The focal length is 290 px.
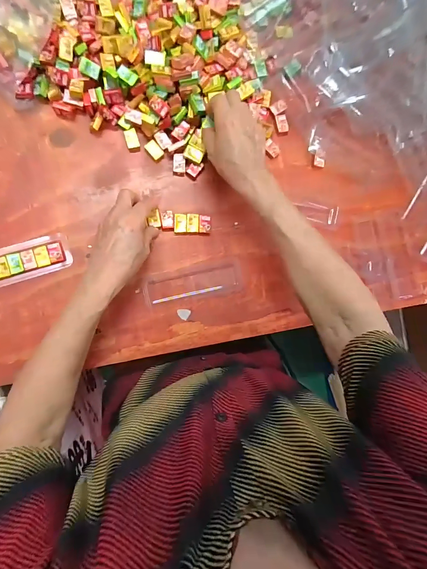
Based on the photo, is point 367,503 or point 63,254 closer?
point 367,503

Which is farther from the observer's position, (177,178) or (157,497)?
(177,178)

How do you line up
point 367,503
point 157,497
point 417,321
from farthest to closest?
point 417,321 > point 157,497 > point 367,503

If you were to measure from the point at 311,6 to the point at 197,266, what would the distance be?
41.9 cm

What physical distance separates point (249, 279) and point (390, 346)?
7.48 inches

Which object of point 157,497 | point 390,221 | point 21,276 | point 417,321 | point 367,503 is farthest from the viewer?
point 417,321

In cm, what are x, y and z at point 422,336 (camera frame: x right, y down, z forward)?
(74.5, 18.7, 109.5)

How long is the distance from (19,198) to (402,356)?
473 mm

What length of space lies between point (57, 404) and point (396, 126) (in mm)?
585

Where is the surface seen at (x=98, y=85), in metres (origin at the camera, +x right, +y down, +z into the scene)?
(-0.157, -0.268, 0.374)

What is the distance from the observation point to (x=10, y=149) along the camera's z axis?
363mm

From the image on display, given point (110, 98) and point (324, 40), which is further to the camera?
point (324, 40)

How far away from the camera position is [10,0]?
33.8 cm

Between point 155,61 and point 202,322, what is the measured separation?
13.70 inches

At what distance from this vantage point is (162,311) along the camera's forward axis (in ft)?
1.277

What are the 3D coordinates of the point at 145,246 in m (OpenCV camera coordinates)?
(-0.083, -0.046, 0.339)

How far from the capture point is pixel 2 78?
35.1 centimetres

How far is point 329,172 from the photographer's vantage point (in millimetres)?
448

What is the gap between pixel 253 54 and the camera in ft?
1.377

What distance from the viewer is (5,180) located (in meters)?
0.359

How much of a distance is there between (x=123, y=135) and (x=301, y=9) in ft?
1.078

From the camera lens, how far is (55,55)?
1.157 ft

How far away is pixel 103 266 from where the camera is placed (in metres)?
0.309
